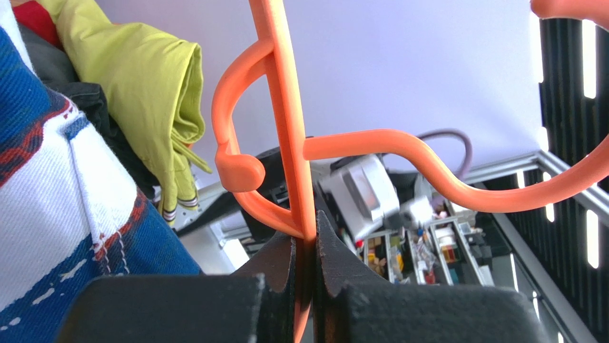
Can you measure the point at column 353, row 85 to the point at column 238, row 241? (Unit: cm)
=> Roughly 65.4 cm
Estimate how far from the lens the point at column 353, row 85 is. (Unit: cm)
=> Roughly 73.5 cm
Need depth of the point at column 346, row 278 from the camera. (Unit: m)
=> Roughly 0.074 m
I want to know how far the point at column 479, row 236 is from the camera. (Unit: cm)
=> Roughly 449.8 cm
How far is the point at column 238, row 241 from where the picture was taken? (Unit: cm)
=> Roughly 106.6 cm
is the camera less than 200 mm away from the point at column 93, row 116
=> No
